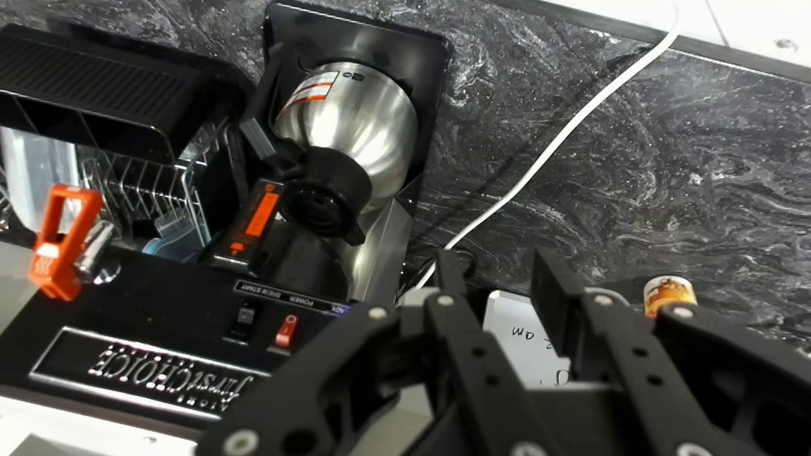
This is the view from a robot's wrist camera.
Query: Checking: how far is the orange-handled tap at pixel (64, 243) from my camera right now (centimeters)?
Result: It's roughly 25.7cm from the lens.
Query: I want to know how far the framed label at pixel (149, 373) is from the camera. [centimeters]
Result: 27.0cm, roughly.
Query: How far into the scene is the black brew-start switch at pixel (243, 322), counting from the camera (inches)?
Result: It's 11.8in away.
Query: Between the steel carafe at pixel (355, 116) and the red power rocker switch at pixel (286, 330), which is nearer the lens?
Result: I'd say the red power rocker switch.
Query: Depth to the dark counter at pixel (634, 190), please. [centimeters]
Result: Roughly 64.3cm.
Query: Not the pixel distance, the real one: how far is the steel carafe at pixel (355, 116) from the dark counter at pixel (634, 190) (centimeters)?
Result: Approximately 40.0cm.
